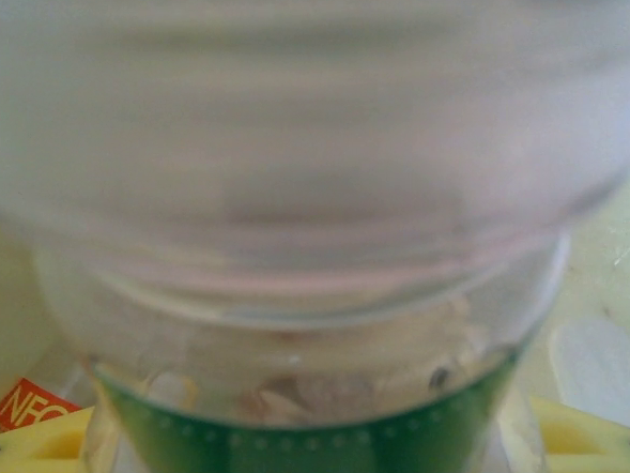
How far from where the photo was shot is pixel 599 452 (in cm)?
6.1

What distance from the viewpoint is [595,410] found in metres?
0.13

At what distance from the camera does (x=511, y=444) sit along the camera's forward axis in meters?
0.06

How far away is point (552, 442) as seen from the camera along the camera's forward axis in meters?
0.07

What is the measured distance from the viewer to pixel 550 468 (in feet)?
0.20

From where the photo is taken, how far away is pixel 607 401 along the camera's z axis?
13.0 centimetres
